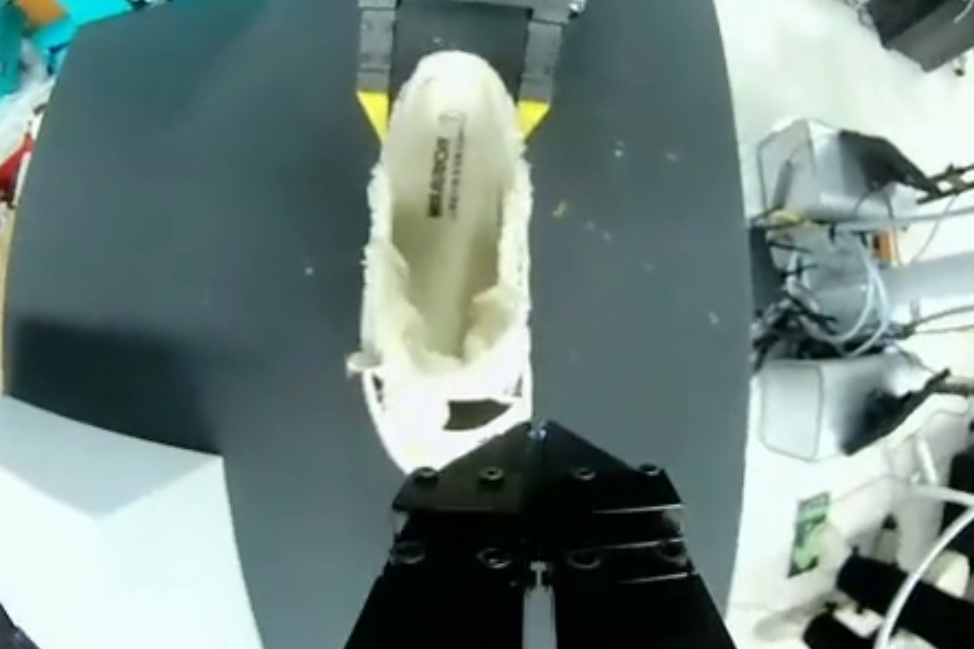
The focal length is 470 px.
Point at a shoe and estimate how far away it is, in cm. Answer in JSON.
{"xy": [442, 305], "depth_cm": 27.4}
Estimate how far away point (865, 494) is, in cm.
120.3
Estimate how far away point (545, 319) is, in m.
0.304
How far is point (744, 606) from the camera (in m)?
1.044
